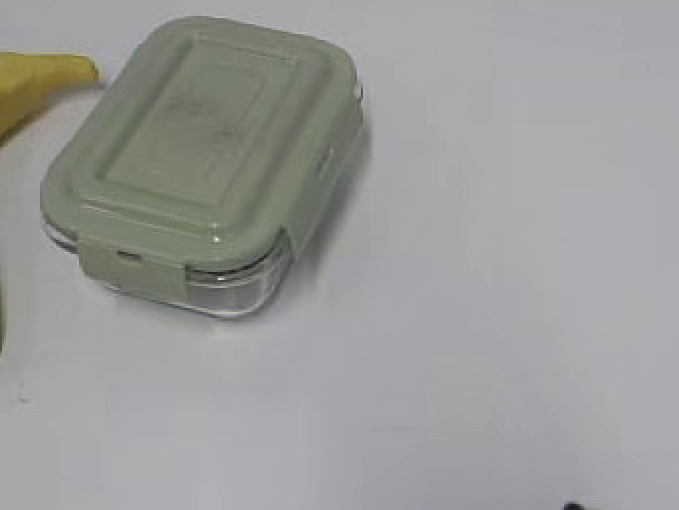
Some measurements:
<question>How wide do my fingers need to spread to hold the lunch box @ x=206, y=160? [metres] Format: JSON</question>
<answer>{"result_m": 0.114}</answer>
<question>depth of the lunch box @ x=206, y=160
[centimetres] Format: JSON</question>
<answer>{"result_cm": 40.1}</answer>
